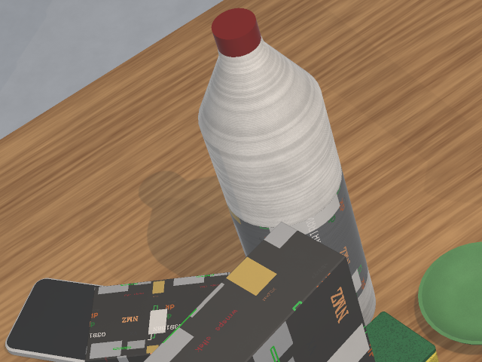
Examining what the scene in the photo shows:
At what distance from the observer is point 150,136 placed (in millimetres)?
1350

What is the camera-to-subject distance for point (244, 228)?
105.3 centimetres

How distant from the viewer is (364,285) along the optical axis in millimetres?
1124

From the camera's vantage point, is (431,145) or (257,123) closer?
(257,123)

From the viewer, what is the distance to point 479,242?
1.152 meters

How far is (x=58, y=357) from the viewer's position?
1.190 meters

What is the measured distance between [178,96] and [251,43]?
437 millimetres

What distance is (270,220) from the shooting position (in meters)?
1.027

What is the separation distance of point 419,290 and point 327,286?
30.3 centimetres

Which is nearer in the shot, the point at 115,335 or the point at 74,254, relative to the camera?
the point at 115,335

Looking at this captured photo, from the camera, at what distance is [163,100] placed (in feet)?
4.525

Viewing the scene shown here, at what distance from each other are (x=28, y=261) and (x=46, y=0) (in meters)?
1.658

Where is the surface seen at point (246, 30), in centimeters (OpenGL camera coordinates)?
(0.4, 9.7, -94.1)

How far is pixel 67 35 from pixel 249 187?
1.831 meters

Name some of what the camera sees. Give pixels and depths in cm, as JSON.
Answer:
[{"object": "bottle", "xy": [276, 148], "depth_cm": 97.5}]

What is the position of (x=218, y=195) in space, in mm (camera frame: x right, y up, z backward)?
(-20, -13, -1281)

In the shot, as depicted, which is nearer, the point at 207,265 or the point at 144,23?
the point at 207,265

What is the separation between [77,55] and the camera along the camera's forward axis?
107.71 inches
